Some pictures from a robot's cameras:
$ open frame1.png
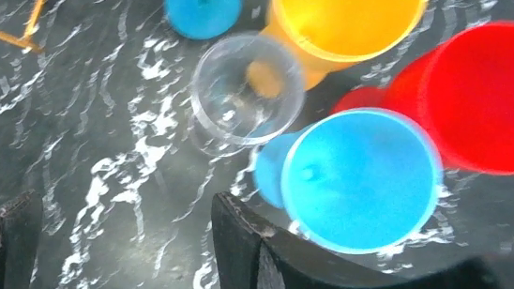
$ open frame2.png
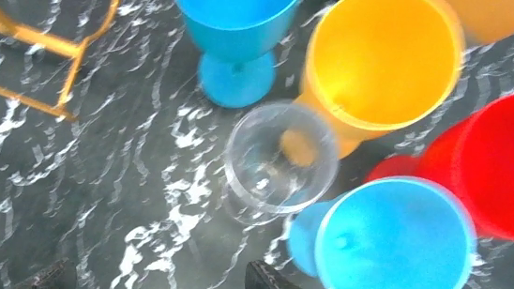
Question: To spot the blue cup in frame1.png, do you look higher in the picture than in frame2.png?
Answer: yes

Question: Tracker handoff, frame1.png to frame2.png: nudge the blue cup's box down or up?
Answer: down

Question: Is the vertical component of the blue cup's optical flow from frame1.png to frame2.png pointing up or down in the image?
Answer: down

